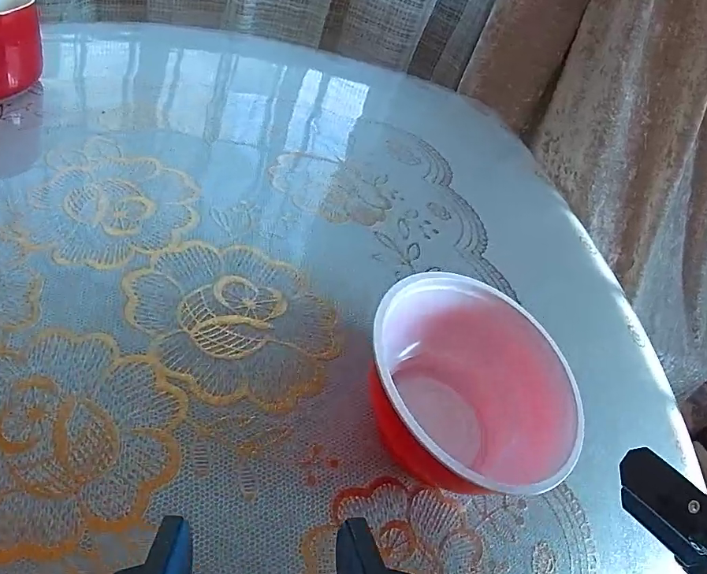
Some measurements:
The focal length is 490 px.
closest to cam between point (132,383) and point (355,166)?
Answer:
point (132,383)
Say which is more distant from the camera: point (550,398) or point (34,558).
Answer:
point (550,398)
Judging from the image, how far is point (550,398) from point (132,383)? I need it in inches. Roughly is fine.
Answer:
8
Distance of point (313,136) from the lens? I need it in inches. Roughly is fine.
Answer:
16
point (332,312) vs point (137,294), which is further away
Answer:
point (332,312)
